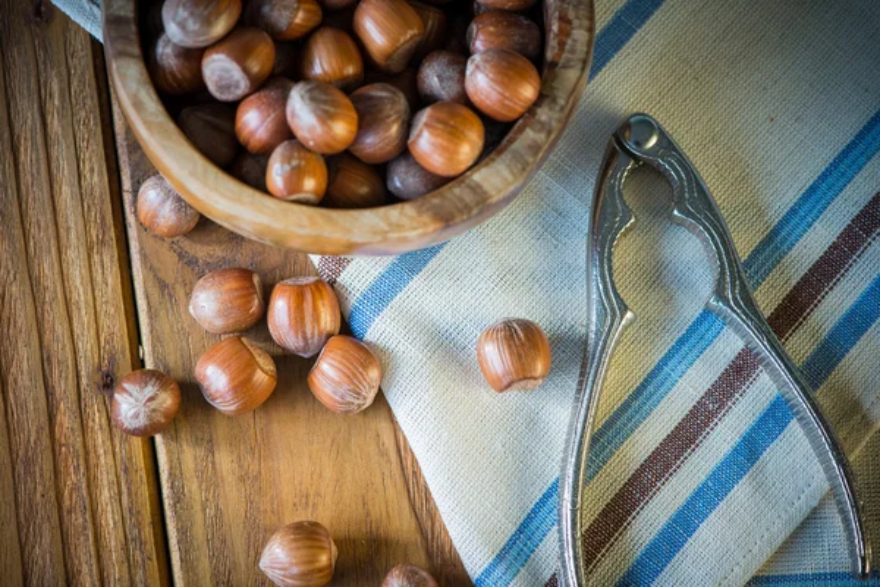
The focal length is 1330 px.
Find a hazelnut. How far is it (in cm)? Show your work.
Pixel: (236, 376)
Endpoints: (195, 364), (275, 386)
Span in pixels = √((275 - 195)² + (386 - 364)²) = 83 px
True span ≈ 2.1 cm
Depth = focal length · true span / span in pixels = 1330 · 2.1 / 83 = 33.7 cm
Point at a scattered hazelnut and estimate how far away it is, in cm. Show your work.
Pixel: (302, 314)
Endpoints: (301, 355), (305, 278)
Span in pixels = √((305 - 301)² + (355 - 278)²) = 77 px
True span ≈ 2.0 cm
Depth = focal length · true span / span in pixels = 1330 · 2.0 / 77 = 34.5 cm
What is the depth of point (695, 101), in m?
0.364
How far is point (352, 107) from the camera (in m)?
0.308
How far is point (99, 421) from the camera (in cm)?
34.8
